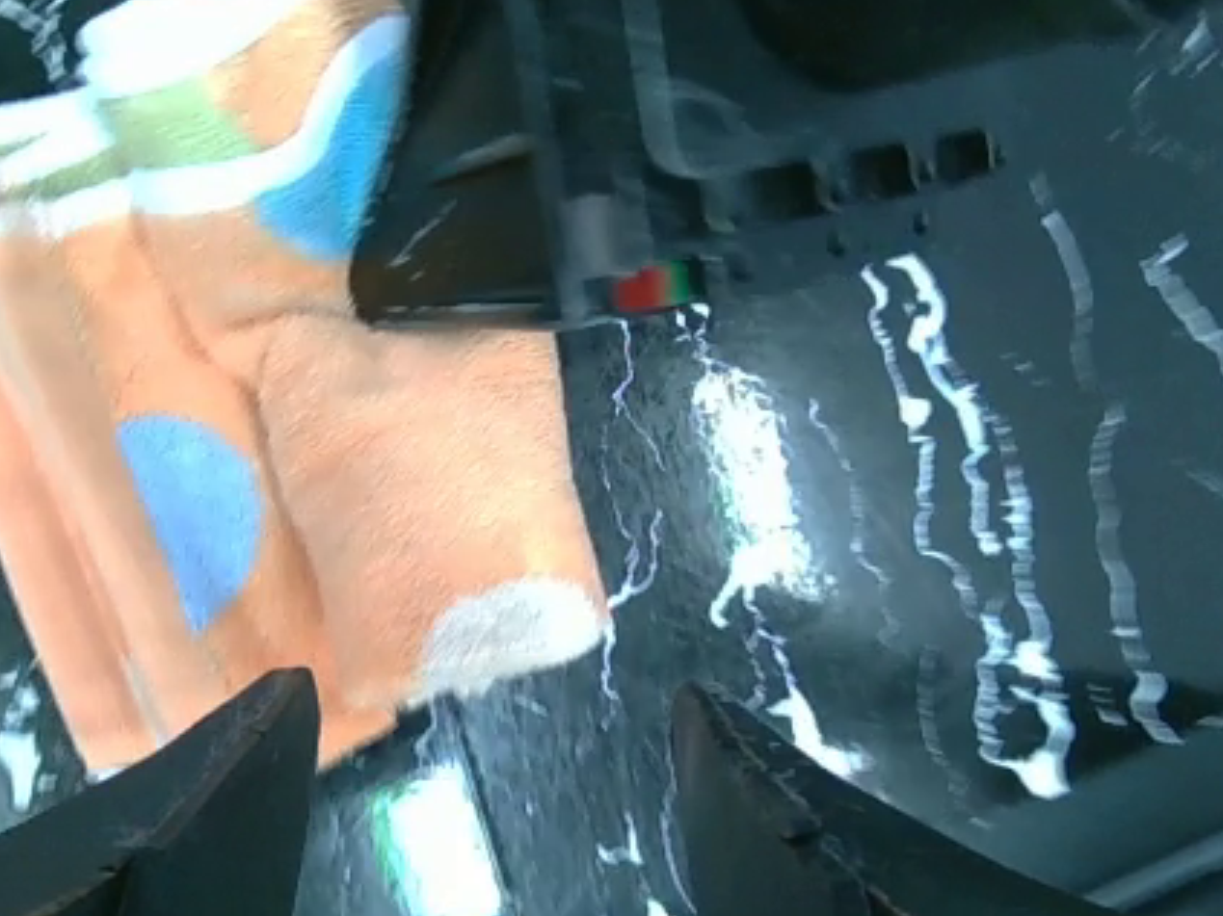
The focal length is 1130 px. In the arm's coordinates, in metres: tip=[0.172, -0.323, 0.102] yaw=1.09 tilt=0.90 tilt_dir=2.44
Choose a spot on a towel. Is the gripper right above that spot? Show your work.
Towel: pixel (235, 481)
Spot straight below the gripper: (396, 671)
Error right in the image ≈ -0.030 m
Error up in the image ≈ 0.038 m
Image right, in the arm's axes = (cos(yaw), sin(yaw)) = (cos(1.09), sin(1.09)) = (0.462, 0.887)
Image up, in the arm's axes = (-sin(yaw), cos(yaw)) = (-0.887, 0.462)
Move = error right * image right + error up * image up = -0.030 * (0.462, 0.887) + 0.038 * (-0.887, 0.462) = (-0.048, -0.009) m
Goal = tip + move = (0.172, -0.323) + (-0.048, -0.009) = (0.124, -0.332) m
Distance to move = sqrt((-0.048)^2 + (-0.009)^2) = 0.049 m
Lined up (within 0.02 m)? 0.049 >= 0.02, so no
